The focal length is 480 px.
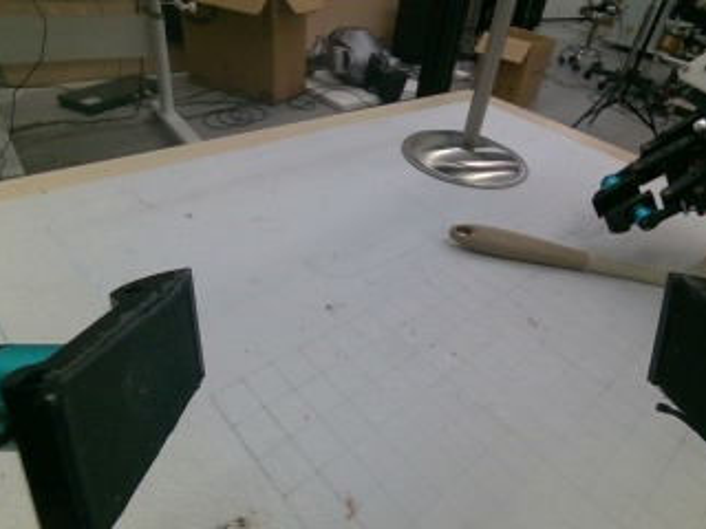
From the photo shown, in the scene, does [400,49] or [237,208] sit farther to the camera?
[400,49]

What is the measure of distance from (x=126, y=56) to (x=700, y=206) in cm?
197.2

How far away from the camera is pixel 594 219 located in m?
0.48

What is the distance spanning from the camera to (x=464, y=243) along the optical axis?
40.0 centimetres

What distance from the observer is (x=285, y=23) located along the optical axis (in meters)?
2.16

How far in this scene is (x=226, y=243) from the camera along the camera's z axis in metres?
0.38

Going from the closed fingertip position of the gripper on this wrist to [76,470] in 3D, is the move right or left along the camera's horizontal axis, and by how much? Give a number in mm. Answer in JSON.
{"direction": "left", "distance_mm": 48}

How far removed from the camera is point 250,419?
0.26 meters

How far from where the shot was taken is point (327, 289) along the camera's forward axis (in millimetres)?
348

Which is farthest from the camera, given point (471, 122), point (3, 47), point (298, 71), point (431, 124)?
point (298, 71)

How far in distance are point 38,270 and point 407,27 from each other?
3.06 metres

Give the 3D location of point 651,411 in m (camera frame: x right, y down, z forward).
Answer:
(0.186, 0.092, 0.287)

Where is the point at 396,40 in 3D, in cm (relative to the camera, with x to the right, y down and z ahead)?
(28.1, -144.7, 307.3)

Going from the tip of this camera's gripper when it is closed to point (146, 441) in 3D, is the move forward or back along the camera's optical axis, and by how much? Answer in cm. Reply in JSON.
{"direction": "back", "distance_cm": 4.0}

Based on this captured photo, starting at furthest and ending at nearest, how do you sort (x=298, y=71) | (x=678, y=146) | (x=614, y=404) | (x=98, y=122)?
(x=298, y=71), (x=98, y=122), (x=678, y=146), (x=614, y=404)

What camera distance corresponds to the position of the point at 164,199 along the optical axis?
42.0cm

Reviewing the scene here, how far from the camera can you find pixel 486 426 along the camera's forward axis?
0.27 m

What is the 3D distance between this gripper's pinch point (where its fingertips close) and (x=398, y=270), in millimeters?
263

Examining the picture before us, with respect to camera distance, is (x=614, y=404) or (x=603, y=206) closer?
(x=614, y=404)

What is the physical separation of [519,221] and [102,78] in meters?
2.30

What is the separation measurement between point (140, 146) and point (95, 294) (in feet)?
5.59

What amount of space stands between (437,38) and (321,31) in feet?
4.38

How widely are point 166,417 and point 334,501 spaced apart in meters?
0.17

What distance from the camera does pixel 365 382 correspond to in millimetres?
285

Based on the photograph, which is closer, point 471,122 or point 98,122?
point 471,122

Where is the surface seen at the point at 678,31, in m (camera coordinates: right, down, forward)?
(2.333, -1.670, 3.286)

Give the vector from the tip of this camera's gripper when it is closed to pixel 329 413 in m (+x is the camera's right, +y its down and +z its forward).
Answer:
(-0.028, 0.075, 0.153)
